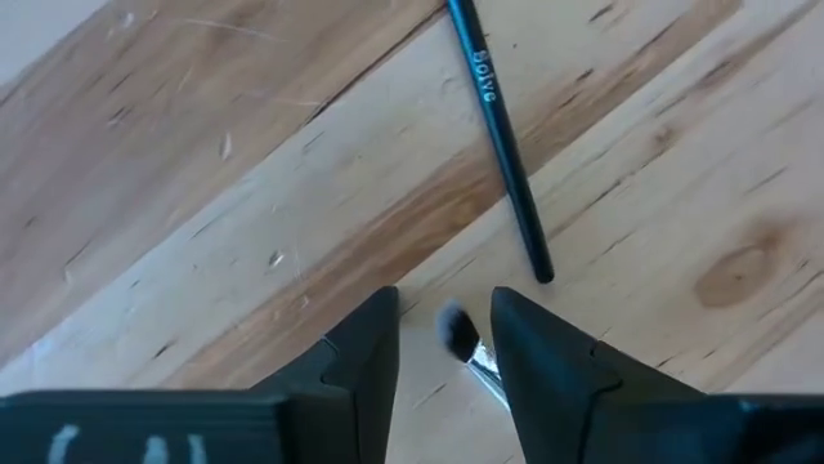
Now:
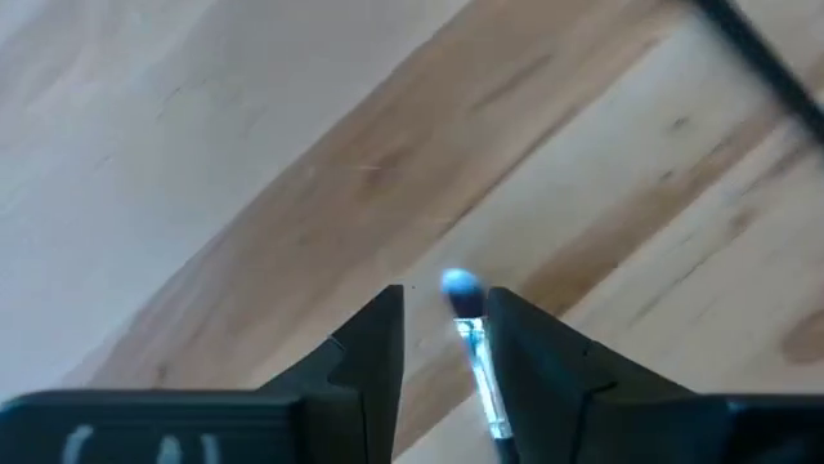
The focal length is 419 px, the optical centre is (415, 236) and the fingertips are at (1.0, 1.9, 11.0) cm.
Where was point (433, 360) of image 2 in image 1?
[295, 280]
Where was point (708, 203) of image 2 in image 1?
[629, 112]
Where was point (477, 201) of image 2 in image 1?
[351, 81]
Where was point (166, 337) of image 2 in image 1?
out of view
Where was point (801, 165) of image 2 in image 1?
[735, 78]
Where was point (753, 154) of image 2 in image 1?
[683, 59]
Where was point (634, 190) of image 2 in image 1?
[548, 85]
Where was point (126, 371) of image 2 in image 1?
out of view
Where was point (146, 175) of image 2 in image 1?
out of view
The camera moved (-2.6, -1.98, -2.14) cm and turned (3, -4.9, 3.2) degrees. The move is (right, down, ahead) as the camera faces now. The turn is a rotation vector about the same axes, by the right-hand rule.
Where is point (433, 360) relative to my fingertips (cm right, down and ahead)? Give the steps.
In image 1: (295, 280)
Lens distortion: small
Without the rotation = (295, 280) rotated by (-3, 4.9, -3.2) degrees = (335, 307)
Shift in x = 335 - 433 = -98 px
Pixels from centre = 335 - 415 = -80 px
Depth = (focal length · move right - pixels from centre · move ahead) / shift = (419 · (-2.6) - (-80) · (-2.14)) / (-98) = (-1089.4 - 171.2) / (-98) = -1260.6 / (-98) = 12.9 cm
Right of the camera = (x - centre x) · depth / focal length = (433 - 415) · 12.9 / 419 = 0.6 cm
Down from the camera = (y - centre y) · depth / focal length = (360 - 236) · 12.9 / 419 = 3.8 cm
Offset = (right, down, depth) - fingertips = (0.6, 3.8, 12.9) - (1.0, 1.9, 11.0) = (-0.4, 1.9, 1.9) cm
Between the fingers? no
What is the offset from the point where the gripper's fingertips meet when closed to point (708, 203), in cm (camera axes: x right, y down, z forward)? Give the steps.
In image 1: (629, 112)
Lens distortion: small
Without the rotation = (629, 112) rotated by (-3, 4.9, -3.2) degrees = (666, 117)
Shift in y = 117 - 203 = -86 px
Pixels from centre = 117 - 236 = -119 px
Depth = (focal length · move down - pixels from centre · move ahead) / shift = (419 · (-1.98) - (-119) · (-2.14)) / (-86) = (-829.62 - 254.66) / (-86) = -1084.28 / (-86) = 12.6 cm
Right of the camera ≈ 9.0 cm
Down from the camera ≈ -1.0 cm
Offset = (right, down, depth) - fingertips = (9.0, -1.0, 12.6) - (1.0, 1.9, 11.0) = (8.0, -2.9, 1.6) cm
Between the fingers? no
